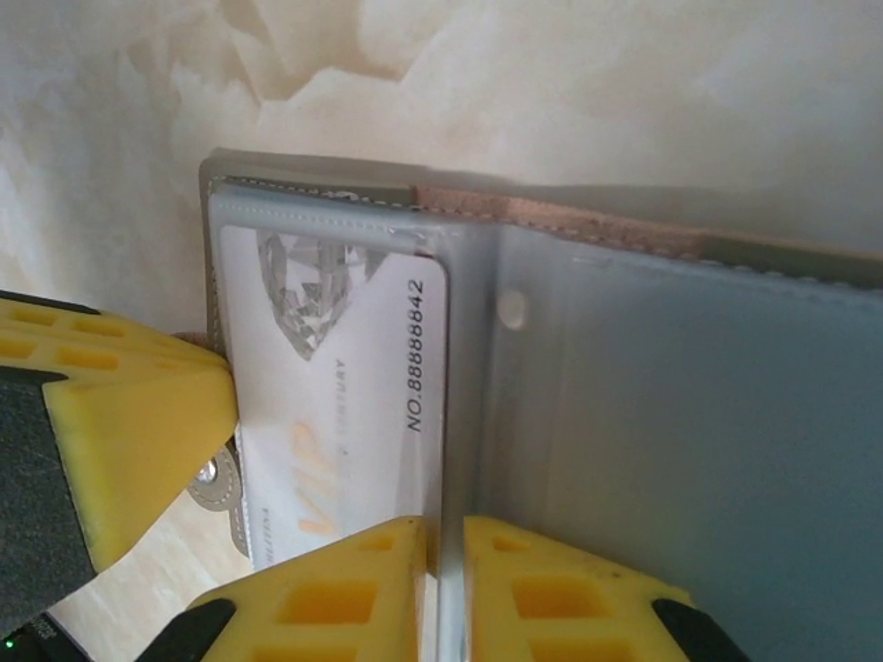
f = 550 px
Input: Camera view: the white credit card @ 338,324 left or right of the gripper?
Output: Left!
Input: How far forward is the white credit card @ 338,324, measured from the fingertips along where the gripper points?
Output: 1.4 centimetres.
